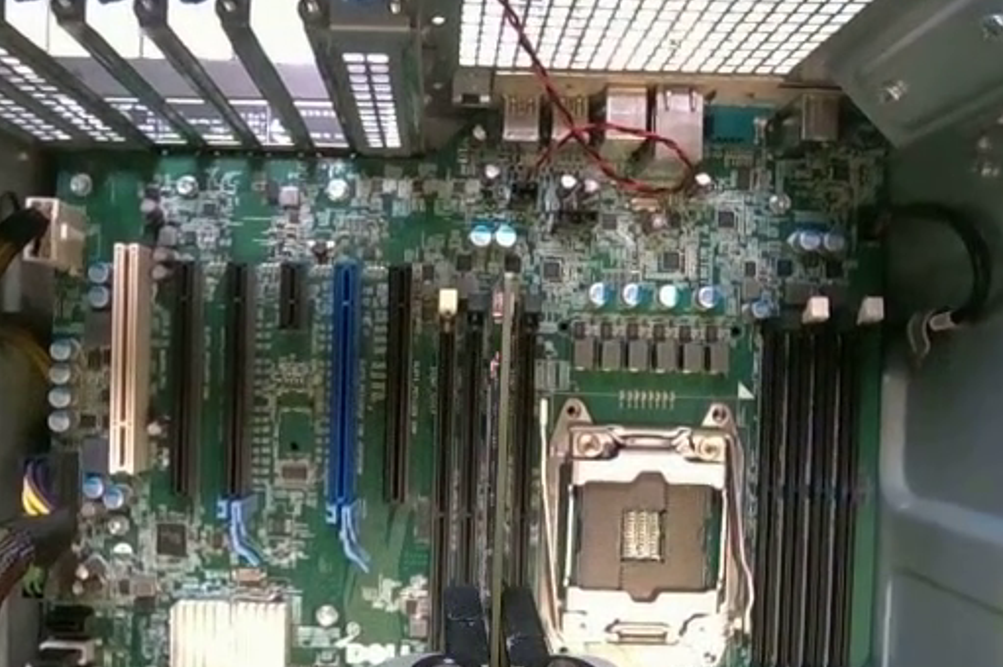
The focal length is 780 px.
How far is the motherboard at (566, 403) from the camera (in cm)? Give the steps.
Physical size ≈ 31.4 cm
Edges: (49, 429), (875, 388)
Size in the image = √((875 − 49)² + (429 − 388)²) = 827 px
Distance = focal length × physical size / size in the image = 780 × 31.4 / 827 = 29.6 cm
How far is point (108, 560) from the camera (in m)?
0.299
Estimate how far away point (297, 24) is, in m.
0.194
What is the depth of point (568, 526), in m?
0.291
